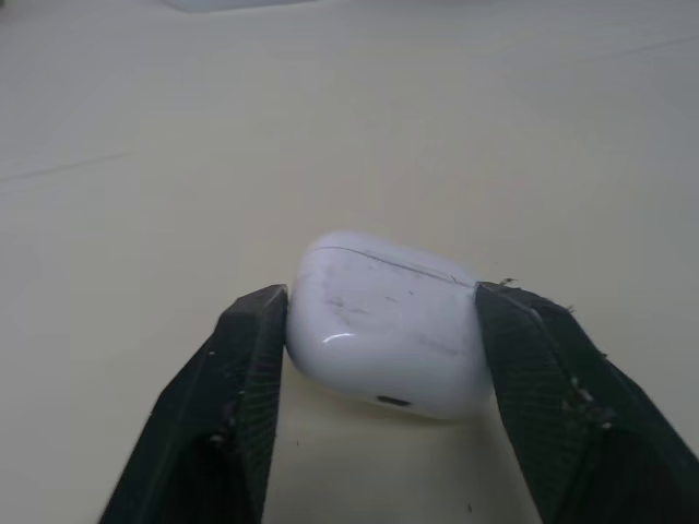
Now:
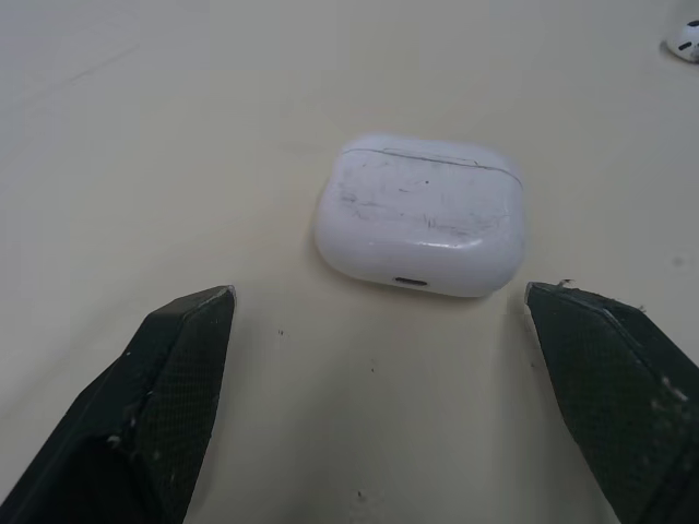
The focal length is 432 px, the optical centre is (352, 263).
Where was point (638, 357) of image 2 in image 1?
on the gripper
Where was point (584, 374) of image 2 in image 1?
on the gripper
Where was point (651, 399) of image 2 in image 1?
on the gripper
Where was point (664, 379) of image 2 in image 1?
on the gripper
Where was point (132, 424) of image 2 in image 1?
on the gripper
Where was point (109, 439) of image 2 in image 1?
on the gripper
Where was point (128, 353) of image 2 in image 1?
on the gripper
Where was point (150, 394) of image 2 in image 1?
on the gripper
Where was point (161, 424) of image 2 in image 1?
on the gripper
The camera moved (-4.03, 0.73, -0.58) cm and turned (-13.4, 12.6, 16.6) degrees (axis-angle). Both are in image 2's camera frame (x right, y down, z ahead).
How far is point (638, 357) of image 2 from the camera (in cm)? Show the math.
In image 1: it moves with the camera, so can't triangulate
Estimated depth ≈ 6.4 cm
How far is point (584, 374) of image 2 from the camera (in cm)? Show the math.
In image 1: it moves with the camera, so can't triangulate
Estimated depth ≈ 7.7 cm
